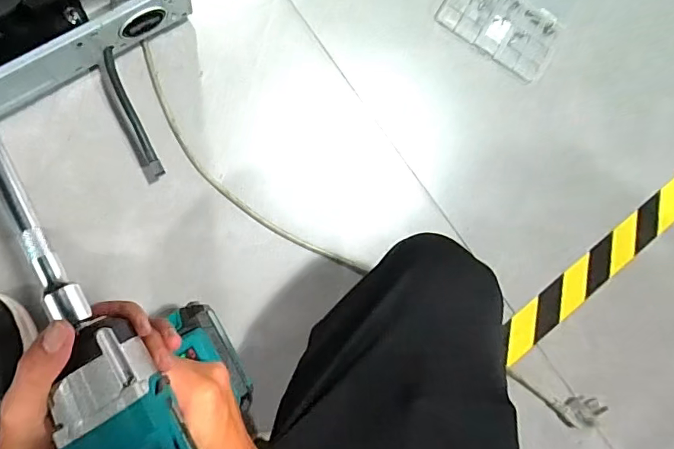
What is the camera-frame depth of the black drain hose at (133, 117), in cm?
55.5
